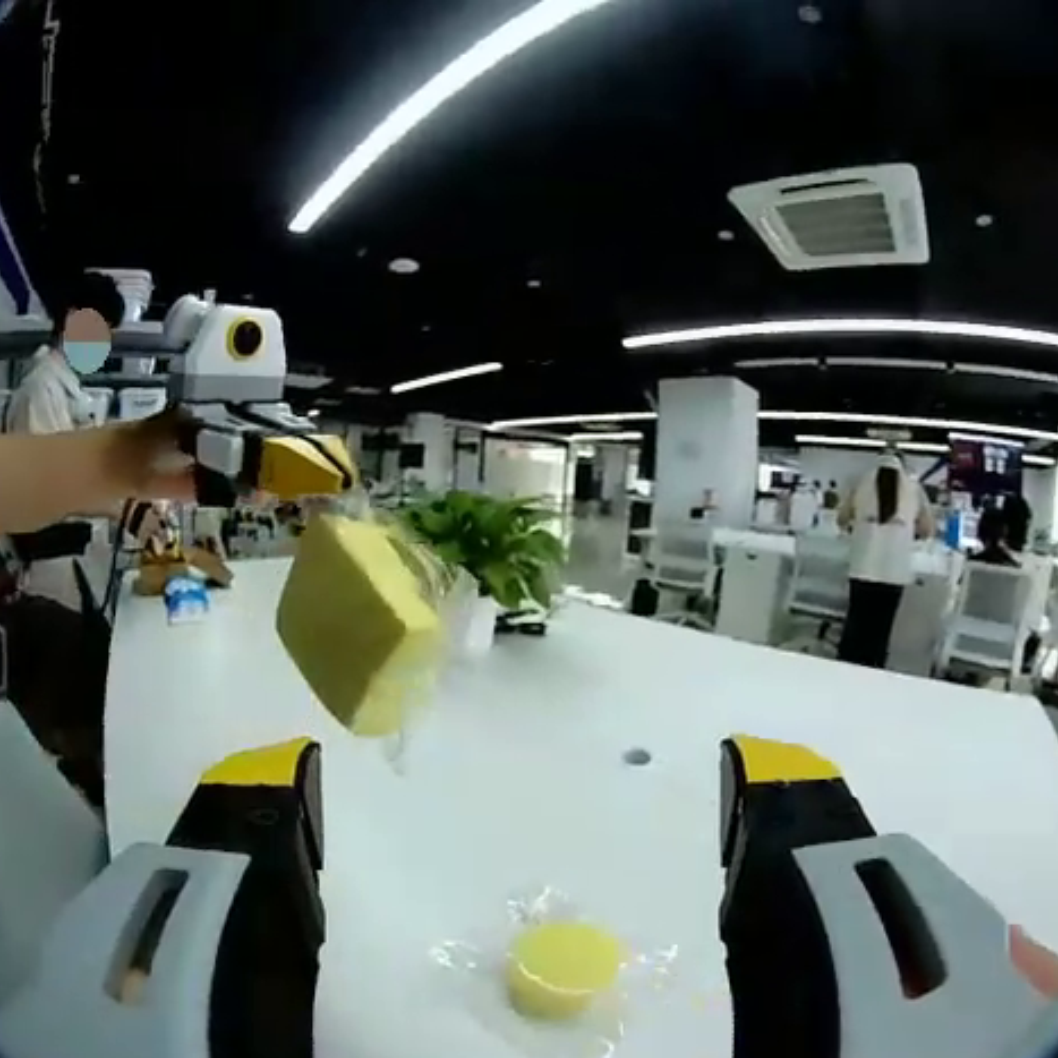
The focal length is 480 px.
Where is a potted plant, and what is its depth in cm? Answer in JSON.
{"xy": [492, 538], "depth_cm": 84.0}
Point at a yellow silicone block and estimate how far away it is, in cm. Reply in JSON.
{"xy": [361, 633], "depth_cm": 19.1}
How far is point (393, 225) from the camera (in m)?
2.540
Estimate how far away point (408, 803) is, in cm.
44.9
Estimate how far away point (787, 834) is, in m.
0.060
